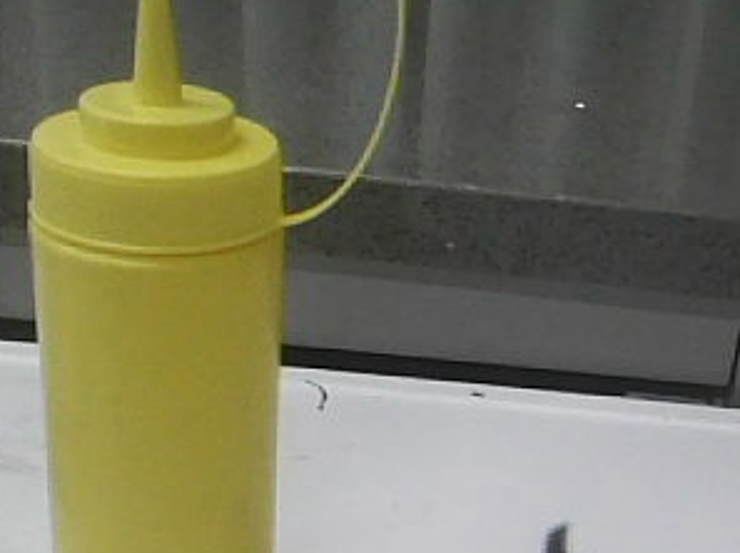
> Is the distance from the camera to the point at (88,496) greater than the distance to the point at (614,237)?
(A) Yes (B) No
B
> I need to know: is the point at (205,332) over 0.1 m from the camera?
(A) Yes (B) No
A
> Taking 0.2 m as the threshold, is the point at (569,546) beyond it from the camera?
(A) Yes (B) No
A
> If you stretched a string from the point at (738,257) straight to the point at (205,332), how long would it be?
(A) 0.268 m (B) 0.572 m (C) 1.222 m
A
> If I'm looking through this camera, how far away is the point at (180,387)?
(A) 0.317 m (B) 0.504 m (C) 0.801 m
A
